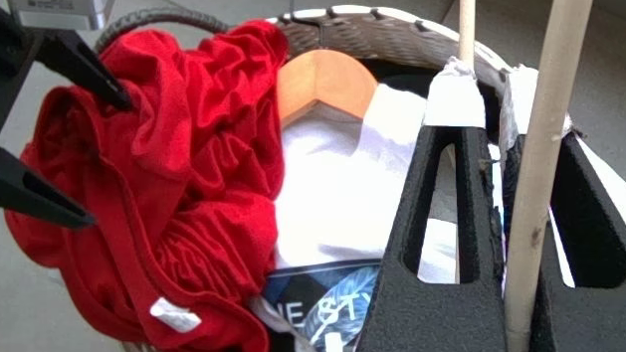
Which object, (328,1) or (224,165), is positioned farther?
(328,1)

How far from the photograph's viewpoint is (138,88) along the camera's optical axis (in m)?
0.452

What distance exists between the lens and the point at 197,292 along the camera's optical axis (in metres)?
0.437

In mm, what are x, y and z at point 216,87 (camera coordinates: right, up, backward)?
(-66, 65, -478)

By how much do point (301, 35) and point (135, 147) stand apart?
17.0cm

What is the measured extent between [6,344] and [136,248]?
24.37 inches

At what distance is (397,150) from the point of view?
460mm

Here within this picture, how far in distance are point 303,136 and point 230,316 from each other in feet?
0.465

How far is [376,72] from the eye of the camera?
1.774 ft

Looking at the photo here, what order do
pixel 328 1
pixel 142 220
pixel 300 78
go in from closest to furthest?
1. pixel 142 220
2. pixel 300 78
3. pixel 328 1

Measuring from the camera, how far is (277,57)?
1.697 feet

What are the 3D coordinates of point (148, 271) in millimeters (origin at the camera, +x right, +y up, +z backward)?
(-95, -56, -420)

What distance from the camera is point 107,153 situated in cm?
43.3

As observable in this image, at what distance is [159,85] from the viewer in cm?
44.1

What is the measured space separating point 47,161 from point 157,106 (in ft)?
0.283

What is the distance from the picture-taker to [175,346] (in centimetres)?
44.1

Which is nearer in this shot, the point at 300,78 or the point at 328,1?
the point at 300,78

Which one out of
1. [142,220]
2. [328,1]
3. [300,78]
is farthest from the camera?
[328,1]

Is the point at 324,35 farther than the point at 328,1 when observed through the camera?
No

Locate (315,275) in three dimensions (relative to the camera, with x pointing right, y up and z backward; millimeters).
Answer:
(4, -66, -453)

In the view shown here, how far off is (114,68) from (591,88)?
0.542m

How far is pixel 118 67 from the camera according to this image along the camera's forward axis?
466 mm

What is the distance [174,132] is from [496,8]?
516 mm
